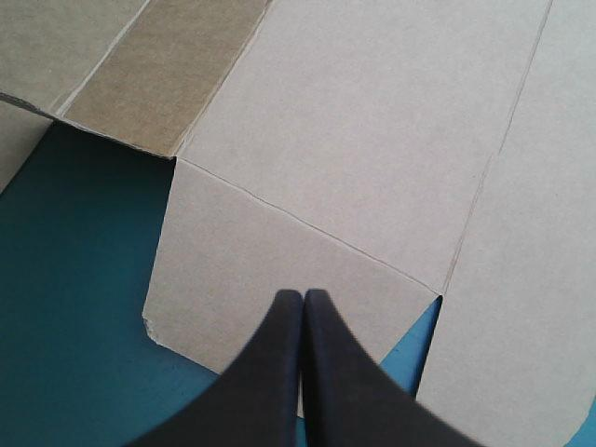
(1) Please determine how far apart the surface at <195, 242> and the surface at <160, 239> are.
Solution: approx. 2.2 cm
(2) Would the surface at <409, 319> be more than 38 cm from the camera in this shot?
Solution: no
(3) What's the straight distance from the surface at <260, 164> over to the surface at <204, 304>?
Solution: approx. 9.8 cm
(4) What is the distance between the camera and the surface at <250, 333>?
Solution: approx. 27.8 cm
